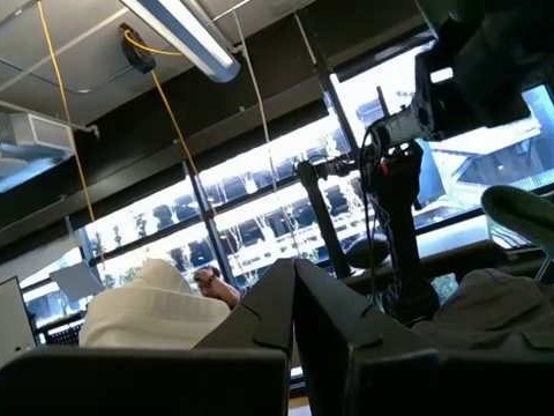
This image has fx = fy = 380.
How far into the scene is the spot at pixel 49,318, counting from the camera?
352.4 cm
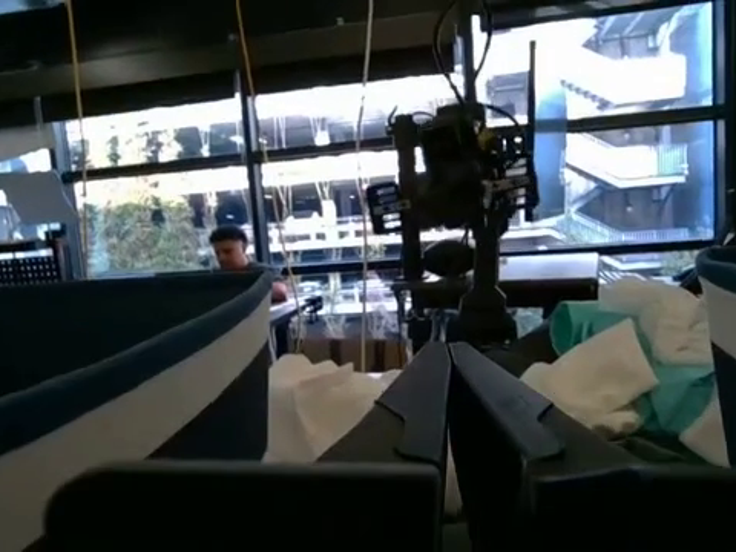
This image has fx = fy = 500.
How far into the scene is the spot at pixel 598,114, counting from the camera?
301.7 cm
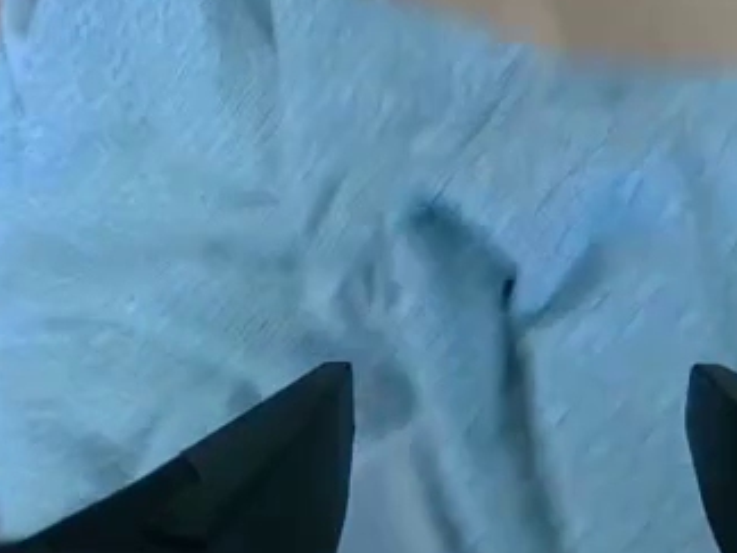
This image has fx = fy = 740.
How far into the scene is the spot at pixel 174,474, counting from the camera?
7.2 cm
